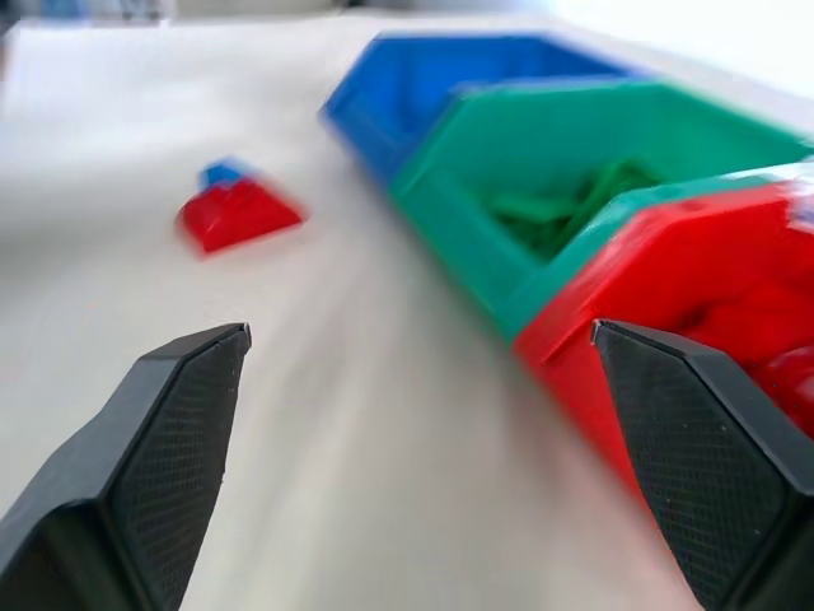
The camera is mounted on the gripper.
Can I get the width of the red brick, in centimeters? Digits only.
3.2
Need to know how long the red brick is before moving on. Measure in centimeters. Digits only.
5.6
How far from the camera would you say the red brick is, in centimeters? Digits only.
26.6
